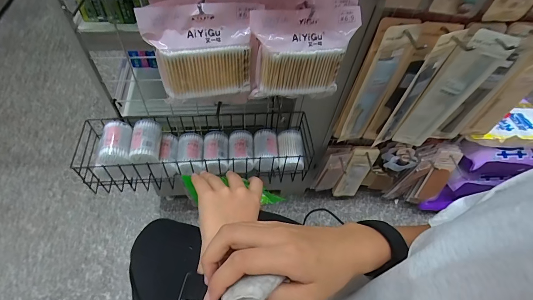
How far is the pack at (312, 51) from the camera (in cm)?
40.4
